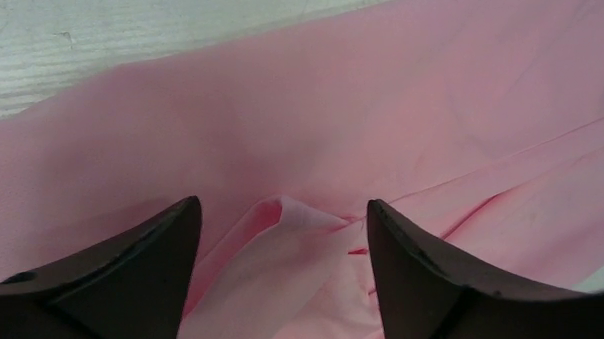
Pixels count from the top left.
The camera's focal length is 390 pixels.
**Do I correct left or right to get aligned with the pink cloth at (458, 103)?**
Right.

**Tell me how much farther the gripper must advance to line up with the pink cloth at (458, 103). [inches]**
3.7in.

